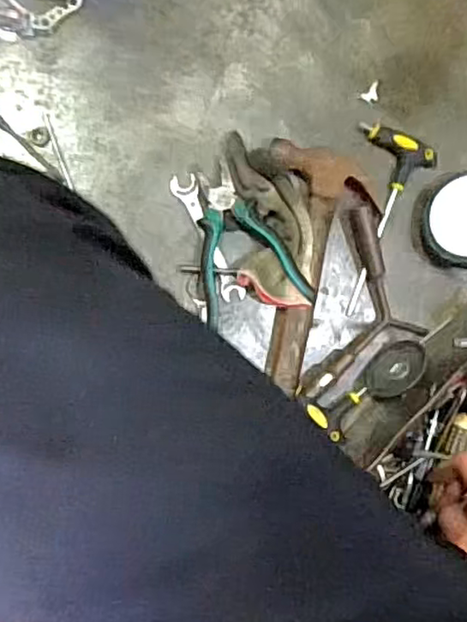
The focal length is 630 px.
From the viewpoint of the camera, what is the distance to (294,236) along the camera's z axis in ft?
2.264

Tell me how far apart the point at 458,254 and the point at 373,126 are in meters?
0.172

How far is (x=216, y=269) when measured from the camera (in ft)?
2.261

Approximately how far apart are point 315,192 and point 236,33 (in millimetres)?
193

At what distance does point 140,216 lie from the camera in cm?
70.6

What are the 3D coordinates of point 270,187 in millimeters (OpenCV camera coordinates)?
(40, -133, 691)

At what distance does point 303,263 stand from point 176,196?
0.159m

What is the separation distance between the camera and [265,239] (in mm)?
686

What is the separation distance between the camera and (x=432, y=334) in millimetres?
729

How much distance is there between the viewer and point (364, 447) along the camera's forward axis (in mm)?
714

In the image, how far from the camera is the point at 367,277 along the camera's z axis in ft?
2.401

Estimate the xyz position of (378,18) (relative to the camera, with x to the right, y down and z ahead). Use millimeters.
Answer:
(162, -327, 726)

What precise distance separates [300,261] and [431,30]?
31.0cm

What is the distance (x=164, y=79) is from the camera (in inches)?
27.48

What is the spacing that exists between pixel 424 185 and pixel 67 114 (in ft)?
1.333

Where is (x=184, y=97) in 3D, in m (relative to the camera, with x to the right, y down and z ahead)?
(-0.053, -0.233, 0.701)

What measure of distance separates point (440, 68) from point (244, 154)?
0.841 ft

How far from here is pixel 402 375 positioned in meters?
0.704
